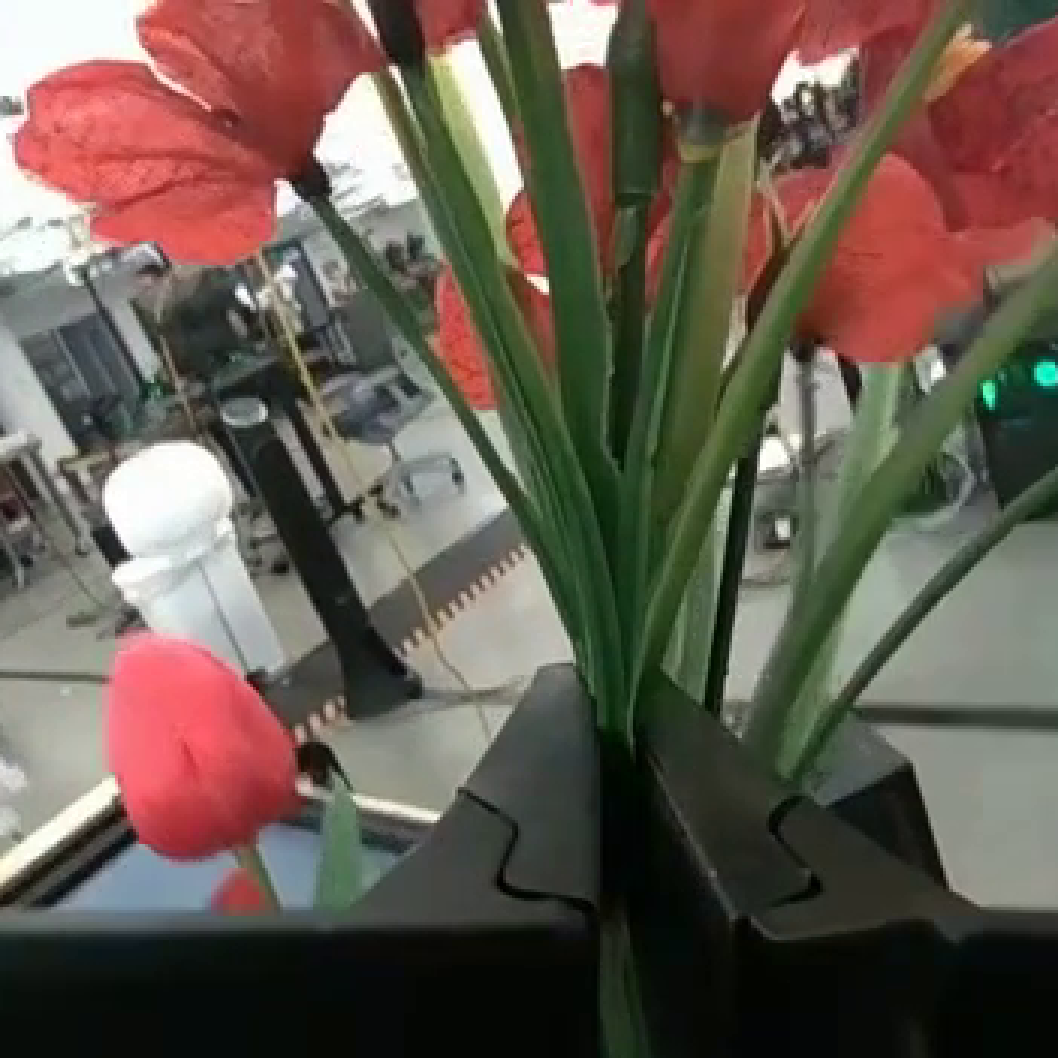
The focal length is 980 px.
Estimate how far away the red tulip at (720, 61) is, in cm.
9.5
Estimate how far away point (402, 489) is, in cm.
514.6
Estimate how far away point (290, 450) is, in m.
2.924
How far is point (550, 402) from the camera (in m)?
0.100
